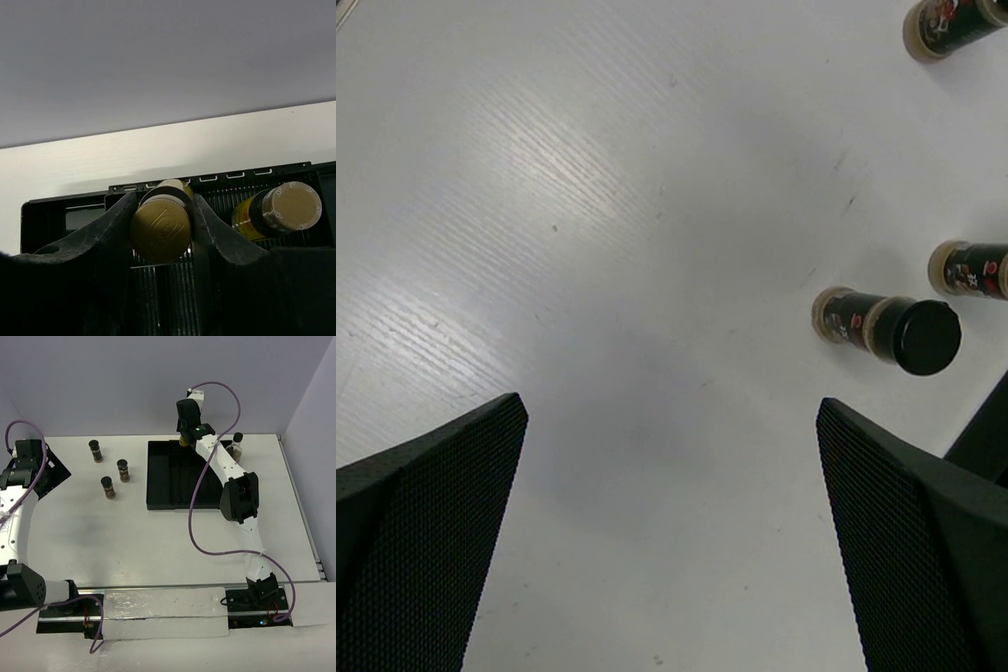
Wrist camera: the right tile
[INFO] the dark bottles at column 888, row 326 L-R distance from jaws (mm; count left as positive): -110
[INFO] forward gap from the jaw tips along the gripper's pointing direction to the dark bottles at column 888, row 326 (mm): 111
